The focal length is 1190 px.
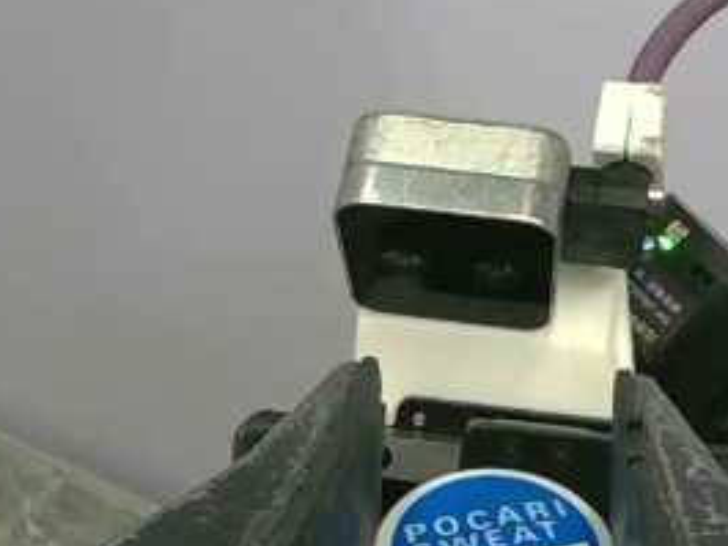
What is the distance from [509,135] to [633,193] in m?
0.03

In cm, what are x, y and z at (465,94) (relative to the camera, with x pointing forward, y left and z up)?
(79.5, -7.0, 12.0)

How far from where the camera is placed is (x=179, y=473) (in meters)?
0.99

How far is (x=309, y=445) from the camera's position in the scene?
11.4cm

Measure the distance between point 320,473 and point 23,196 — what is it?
2.901 ft

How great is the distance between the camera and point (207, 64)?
85.7 centimetres

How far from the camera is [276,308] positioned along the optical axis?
0.91 meters

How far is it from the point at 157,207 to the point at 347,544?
83.1 cm

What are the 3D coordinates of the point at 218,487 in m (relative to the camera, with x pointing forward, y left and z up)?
(0.106, 0.012, -0.018)

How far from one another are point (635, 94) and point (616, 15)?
0.53m

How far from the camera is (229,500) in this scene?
0.10 m

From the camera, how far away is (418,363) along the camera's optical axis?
247mm

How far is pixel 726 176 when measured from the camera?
0.75 meters

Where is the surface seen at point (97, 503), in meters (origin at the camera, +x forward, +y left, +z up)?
(0.949, 0.198, -0.176)

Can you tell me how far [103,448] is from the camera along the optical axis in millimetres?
1010

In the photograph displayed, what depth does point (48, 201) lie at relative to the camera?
94.5cm

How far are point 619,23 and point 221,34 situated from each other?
27.9 cm
